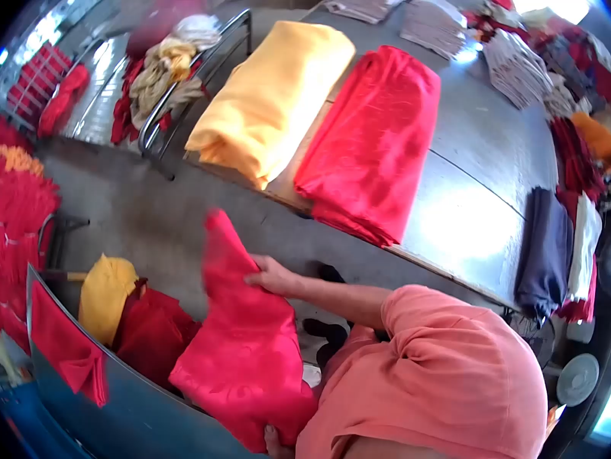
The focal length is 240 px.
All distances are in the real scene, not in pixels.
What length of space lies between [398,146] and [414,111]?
161 millimetres

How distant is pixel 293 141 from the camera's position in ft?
1.849

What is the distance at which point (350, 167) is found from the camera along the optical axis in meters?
0.584

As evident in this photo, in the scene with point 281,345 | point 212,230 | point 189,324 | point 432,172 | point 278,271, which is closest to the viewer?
point 281,345

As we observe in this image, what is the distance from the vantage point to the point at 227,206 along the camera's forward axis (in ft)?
4.378

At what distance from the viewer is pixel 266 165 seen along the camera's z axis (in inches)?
20.20

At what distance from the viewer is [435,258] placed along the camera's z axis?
2.033 ft

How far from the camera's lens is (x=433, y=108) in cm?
63.5

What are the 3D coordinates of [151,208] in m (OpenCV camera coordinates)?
(-0.976, -0.140, 1.261)

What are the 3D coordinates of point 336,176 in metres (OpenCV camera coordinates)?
(0.078, -0.134, 0.579)

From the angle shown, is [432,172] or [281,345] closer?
[281,345]

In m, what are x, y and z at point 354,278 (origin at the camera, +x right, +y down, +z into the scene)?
(0.281, 0.278, 1.304)

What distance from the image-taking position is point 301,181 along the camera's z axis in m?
0.577

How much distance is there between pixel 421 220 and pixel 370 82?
47.8 centimetres

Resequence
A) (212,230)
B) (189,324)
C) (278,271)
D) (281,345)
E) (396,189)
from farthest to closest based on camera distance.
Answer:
(189,324) > (396,189) > (212,230) > (278,271) > (281,345)

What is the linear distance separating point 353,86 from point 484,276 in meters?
0.777

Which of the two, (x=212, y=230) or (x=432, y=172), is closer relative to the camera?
(x=212, y=230)

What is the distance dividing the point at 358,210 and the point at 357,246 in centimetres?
74.1

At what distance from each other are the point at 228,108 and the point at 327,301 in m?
0.481

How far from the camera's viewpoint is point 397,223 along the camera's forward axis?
570mm

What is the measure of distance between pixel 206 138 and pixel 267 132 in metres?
0.150

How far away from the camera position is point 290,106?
51.6 centimetres

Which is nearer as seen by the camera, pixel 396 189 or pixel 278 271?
pixel 278 271
